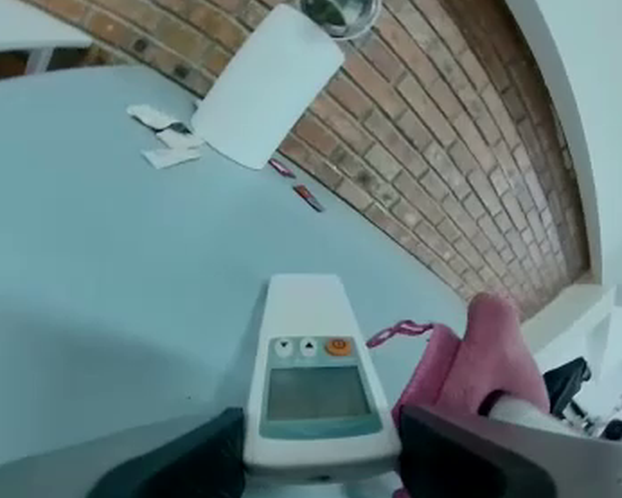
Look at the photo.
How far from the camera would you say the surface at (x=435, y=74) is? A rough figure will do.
575 millimeters.

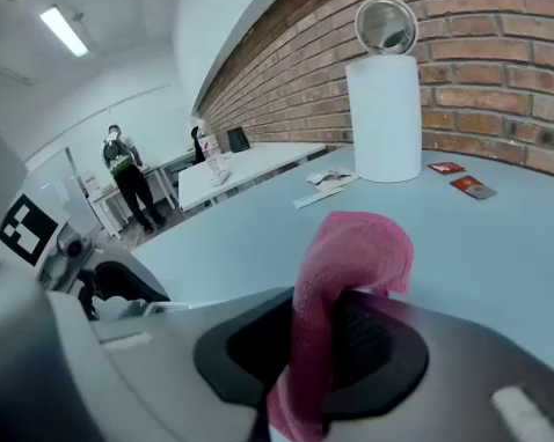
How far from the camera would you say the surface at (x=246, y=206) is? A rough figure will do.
358 millimeters.

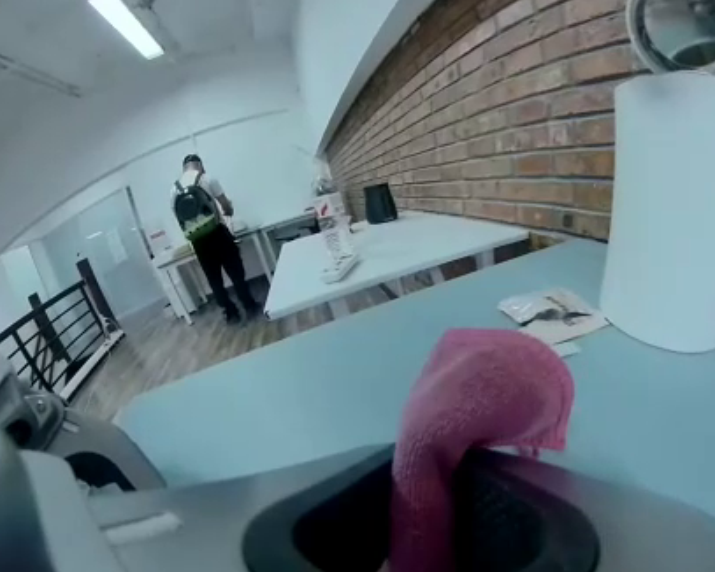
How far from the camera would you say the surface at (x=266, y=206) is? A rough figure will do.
3313 millimeters.

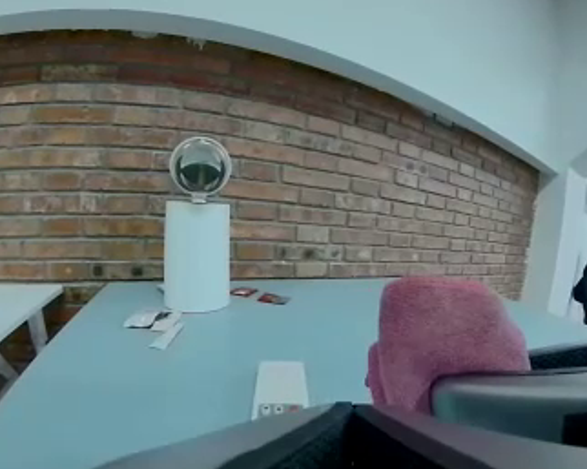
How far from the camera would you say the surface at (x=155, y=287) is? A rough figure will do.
679 millimeters.

